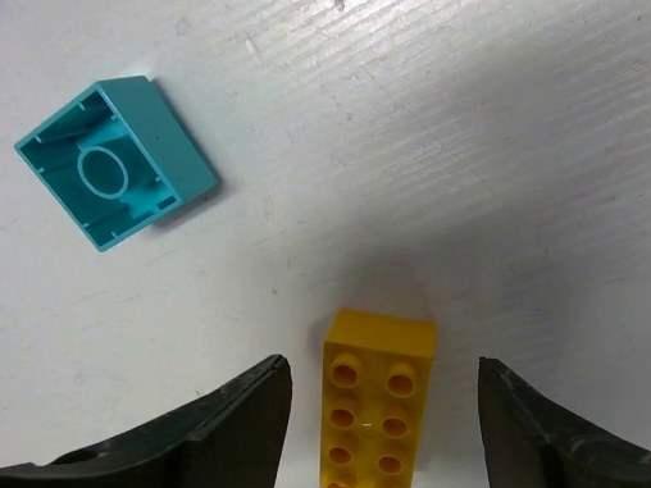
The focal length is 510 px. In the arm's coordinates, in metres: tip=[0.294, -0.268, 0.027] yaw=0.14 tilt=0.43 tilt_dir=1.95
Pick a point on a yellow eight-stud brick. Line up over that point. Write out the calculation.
Yellow eight-stud brick: at (376, 410)
Spot straight below the gripper: (382, 368)
Gap right in the picture ≈ -0.002 m
Gap up in the picture ≈ -0.014 m
Picture right, in the arm's axes = (cos(yaw), sin(yaw)) = (cos(0.14), sin(0.14)) = (0.990, 0.140)
Picture up, in the arm's axes = (-sin(yaw), cos(yaw)) = (-0.140, 0.990)
Move = gap right * picture right + gap up * picture up = -0.002 * (0.990, 0.140) + (-0.014) * (-0.140, 0.990) = (0.000, -0.014) m
Target = tip + move = (0.294, -0.268) + (0.000, -0.014) = (0.294, -0.282) m
Length of the move = sqrt(0.000^2 + (-0.014)^2) = 0.014 m
Lined up before the move (within 0.02 m)? 0.014 < 0.02, so yes
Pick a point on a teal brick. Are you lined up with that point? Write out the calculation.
Teal brick: at (115, 156)
Spot straight below the gripper: (382, 368)
Gap right in the picture ≈ -0.063 m
Gap up in the picture ≈ 0.061 m
Picture right, in the arm's axes = (cos(yaw), sin(yaw)) = (cos(0.14), sin(0.14)) = (0.990, 0.140)
Picture up, in the arm's axes = (-sin(yaw), cos(yaw)) = (-0.140, 0.990)
Move = gap right * picture right + gap up * picture up = -0.063 * (0.990, 0.140) + 0.061 * (-0.140, 0.990) = (-0.071, 0.052) m
Target = tip + move = (0.294, -0.268) + (-0.071, 0.052) = (0.223, -0.216) m
Length of the move = sqrt((-0.071)^2 + 0.052^2) = 0.088 m
Lined up (within 0.02 m)? 0.088 >= 0.02, so no
